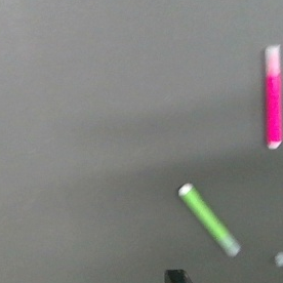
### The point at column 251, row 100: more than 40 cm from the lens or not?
Yes

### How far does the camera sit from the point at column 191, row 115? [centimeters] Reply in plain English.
The range from the camera to the point at column 191, row 115 is 53.9 cm.

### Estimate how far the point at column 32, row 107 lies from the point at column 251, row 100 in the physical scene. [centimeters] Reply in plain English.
A straight line from the point at column 251, row 100 to the point at column 32, row 107 would be 28.6 cm long.

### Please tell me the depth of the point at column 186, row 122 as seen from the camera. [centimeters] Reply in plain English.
Seen from the camera, the point at column 186, row 122 lies at a depth of 54.0 cm.

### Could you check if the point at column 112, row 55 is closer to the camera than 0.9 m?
Yes

